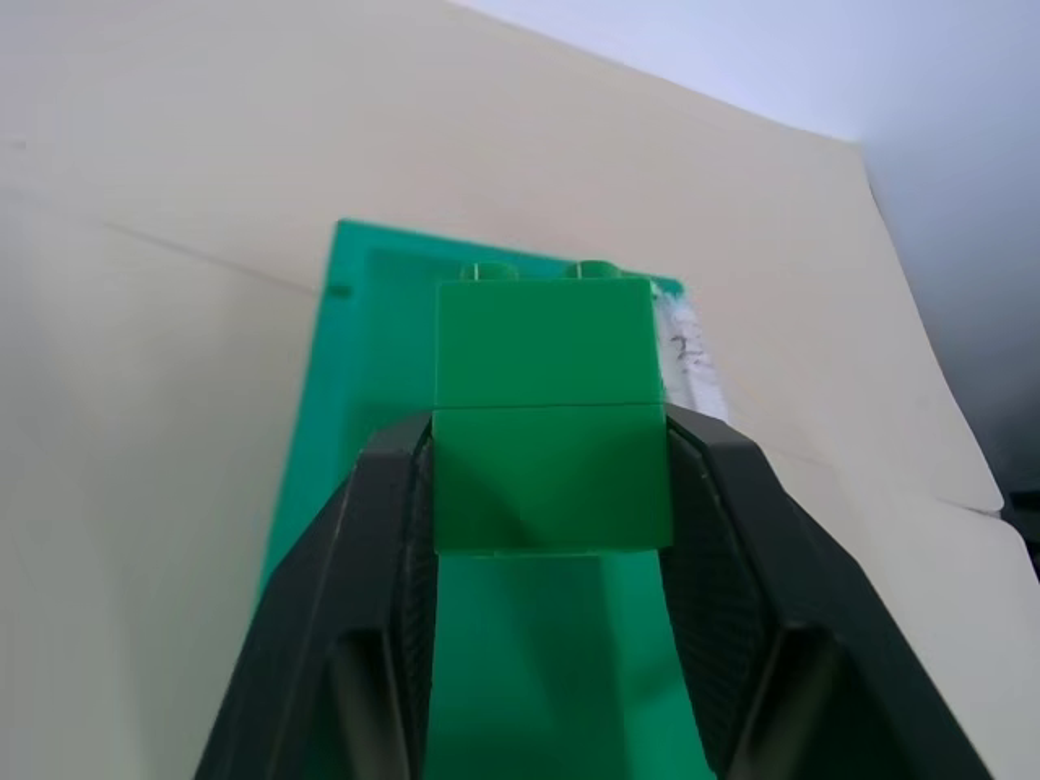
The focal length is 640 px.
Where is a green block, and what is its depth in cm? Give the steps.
Position in the image: (550, 333)
Opposite edges: (436, 345), (657, 340)
Size in pixels = sqrt((657 - 436)**2 + (345 - 340)**2) = 221 px
Real size ~ 3.0 cm
Distance = focal length * real size / size in pixels = 640 * 3.0 / 221 = 8.7 cm
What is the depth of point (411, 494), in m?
0.071
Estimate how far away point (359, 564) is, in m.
0.062
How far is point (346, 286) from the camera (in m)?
0.167
